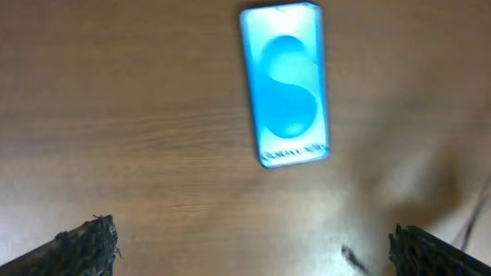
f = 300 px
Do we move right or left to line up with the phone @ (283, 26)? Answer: Right
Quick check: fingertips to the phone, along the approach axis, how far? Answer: Around 23.1 centimeters
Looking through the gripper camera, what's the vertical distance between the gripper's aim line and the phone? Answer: Up by 3.7 centimeters
